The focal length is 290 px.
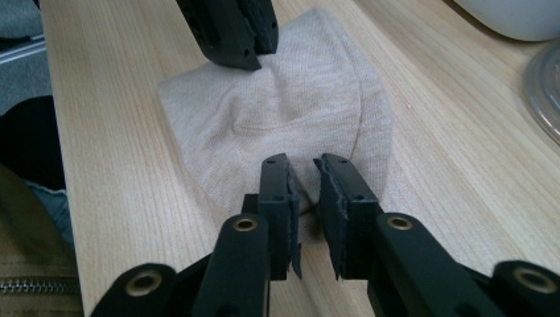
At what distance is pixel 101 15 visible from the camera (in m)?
0.177

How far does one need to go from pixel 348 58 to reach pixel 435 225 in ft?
0.243

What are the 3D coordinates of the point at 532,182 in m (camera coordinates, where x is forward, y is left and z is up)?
(0.120, -0.106, -0.010)

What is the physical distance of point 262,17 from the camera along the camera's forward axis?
0.377 feet

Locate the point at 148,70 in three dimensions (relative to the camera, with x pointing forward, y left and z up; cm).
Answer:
(15.6, 7.1, 4.8)

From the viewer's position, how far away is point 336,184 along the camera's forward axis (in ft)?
0.249

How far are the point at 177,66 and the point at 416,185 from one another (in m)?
0.134

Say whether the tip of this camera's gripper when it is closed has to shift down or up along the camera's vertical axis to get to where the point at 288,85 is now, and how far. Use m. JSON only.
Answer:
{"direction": "up", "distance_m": 0.033}

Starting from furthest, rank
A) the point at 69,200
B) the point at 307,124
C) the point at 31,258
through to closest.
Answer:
the point at 31,258 → the point at 69,200 → the point at 307,124

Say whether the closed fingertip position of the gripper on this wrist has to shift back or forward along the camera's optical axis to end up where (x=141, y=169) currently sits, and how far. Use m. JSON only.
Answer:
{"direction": "forward", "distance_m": 0.018}

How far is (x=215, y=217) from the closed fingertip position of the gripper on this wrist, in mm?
39

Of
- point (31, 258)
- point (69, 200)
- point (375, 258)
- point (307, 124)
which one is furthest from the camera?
point (31, 258)

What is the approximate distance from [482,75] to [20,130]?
341 millimetres

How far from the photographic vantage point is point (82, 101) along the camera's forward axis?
0.487 ft

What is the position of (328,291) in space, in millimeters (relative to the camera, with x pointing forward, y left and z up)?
(105, -18, -49)

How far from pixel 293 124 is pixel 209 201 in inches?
1.96

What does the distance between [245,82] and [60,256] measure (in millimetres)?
153

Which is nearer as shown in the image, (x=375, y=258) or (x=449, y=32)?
(x=375, y=258)

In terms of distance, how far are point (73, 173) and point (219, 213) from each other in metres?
0.074

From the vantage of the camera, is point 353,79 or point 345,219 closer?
point 345,219

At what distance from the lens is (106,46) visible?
0.540 feet

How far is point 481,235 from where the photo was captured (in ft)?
0.365

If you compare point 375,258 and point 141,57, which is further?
point 141,57

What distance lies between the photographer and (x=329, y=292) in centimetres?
10.5

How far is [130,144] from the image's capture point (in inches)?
5.35

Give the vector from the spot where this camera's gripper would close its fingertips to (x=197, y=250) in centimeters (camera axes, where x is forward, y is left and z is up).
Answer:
(0.1, 4.1, -3.0)

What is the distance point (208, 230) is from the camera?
11.7 centimetres
